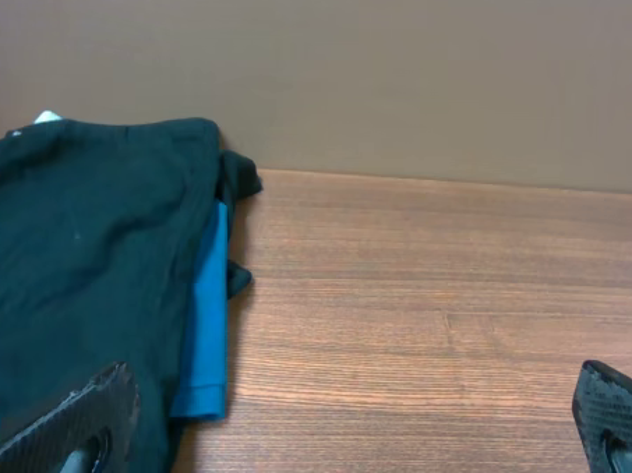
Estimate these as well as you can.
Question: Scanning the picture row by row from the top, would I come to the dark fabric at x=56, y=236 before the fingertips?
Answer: yes

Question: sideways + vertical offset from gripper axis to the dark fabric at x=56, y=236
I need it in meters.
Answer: left 0.227 m; down 0.085 m

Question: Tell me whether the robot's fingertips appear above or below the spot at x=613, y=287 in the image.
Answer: below

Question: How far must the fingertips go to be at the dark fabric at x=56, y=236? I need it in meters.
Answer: 0.332 m

